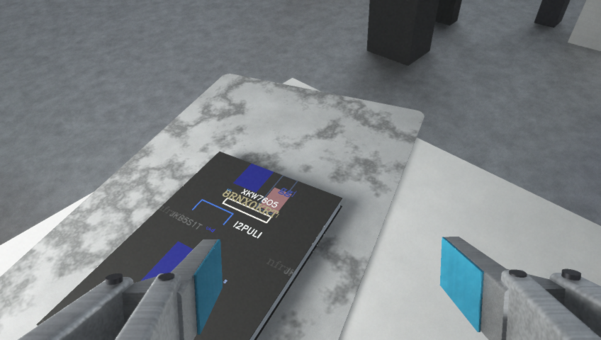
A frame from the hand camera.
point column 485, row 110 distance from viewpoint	1.6 m.
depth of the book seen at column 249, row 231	0.4 m.
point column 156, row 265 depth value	0.4 m.
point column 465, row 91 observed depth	1.7 m.
